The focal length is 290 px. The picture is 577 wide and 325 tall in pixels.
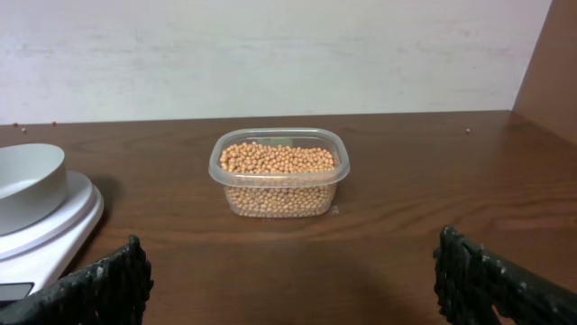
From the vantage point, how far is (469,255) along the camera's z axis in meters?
0.077

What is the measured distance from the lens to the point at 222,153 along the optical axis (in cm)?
35.4

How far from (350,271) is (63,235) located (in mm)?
295

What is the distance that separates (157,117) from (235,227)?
1.224ft

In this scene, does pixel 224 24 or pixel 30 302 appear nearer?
pixel 30 302

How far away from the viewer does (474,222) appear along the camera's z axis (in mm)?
344

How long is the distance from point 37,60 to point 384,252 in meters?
0.663

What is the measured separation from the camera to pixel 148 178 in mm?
428

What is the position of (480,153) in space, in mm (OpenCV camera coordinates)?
(322, -11, 480)

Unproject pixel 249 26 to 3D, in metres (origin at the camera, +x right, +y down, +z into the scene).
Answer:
(-0.065, -0.241, 0.524)

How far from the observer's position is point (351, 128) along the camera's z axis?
565 mm

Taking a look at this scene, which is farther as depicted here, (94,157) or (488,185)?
(94,157)

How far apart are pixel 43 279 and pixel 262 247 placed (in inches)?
7.85

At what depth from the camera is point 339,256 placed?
0.303 meters

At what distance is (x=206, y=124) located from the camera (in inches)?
23.16

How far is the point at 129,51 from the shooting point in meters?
0.533

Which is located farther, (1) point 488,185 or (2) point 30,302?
(1) point 488,185

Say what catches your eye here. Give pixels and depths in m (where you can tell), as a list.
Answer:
- white wall [270,54]: 0.551 m
- scale [54,236]: 0.295 m
- bowl [26,181]
